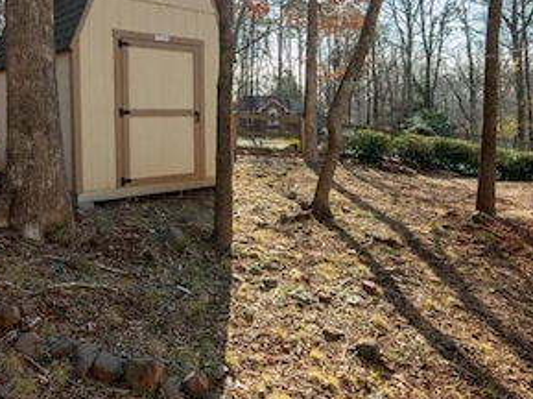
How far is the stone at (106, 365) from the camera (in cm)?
251.8
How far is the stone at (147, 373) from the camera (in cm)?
251.0
